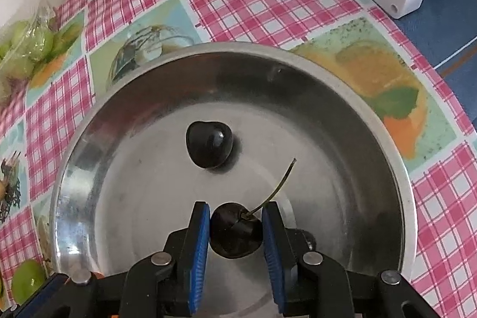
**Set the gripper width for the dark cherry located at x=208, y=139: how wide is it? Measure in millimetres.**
About 28 mm.

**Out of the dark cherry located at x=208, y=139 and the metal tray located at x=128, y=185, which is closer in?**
The dark cherry.

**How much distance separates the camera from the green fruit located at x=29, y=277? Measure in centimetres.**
About 16.4 cm.

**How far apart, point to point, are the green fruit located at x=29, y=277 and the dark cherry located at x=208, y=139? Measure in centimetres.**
About 22.0 cm.

